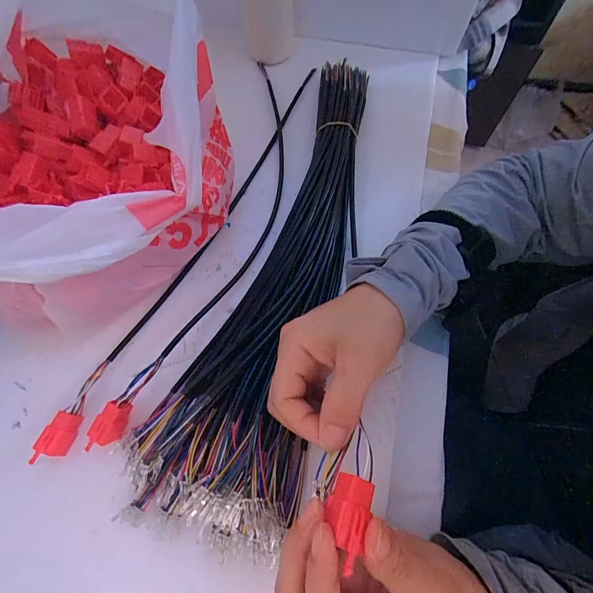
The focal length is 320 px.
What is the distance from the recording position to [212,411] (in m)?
0.235

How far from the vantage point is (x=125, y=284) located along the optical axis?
0.276 m

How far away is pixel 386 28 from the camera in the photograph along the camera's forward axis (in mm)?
435

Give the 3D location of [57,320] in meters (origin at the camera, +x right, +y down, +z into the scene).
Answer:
(-0.197, 0.020, 0.265)

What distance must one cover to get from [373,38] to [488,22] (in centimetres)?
14.8

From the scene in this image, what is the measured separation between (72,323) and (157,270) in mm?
80

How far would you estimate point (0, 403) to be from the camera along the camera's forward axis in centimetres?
27.5

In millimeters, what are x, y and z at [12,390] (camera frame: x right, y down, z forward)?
(-245, 82, 278)

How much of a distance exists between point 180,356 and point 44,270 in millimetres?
125

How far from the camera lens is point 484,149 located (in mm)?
1455

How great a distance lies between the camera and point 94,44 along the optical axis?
0.318m

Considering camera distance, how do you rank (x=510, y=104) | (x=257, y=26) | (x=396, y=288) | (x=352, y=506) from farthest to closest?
(x=510, y=104) → (x=257, y=26) → (x=396, y=288) → (x=352, y=506)

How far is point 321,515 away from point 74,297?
0.242m

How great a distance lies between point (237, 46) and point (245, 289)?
1.757 feet

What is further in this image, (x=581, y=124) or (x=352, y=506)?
(x=581, y=124)

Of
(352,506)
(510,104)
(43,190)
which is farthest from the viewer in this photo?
(510,104)

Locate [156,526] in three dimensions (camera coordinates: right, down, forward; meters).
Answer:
(-0.098, 0.162, 0.226)

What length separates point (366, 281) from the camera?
21.0cm

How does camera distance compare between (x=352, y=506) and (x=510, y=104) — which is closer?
(x=352, y=506)

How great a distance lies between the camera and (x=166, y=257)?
11.16 inches

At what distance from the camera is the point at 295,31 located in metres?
0.474

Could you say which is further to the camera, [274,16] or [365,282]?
[274,16]

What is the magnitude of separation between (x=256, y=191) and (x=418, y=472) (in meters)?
0.308
